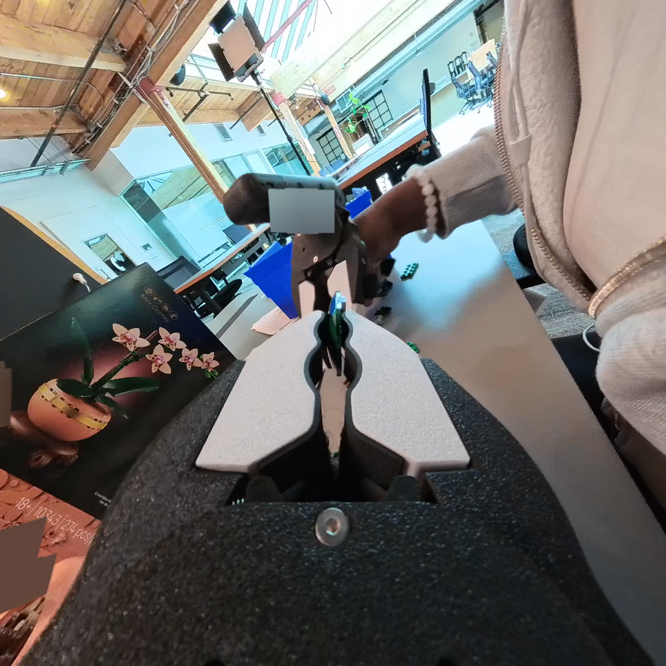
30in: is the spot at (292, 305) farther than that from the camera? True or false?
false
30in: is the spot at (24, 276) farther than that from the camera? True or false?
false
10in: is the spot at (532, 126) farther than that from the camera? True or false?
false
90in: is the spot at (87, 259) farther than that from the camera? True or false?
true
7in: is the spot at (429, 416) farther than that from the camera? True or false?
false
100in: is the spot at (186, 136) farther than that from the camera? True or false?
true
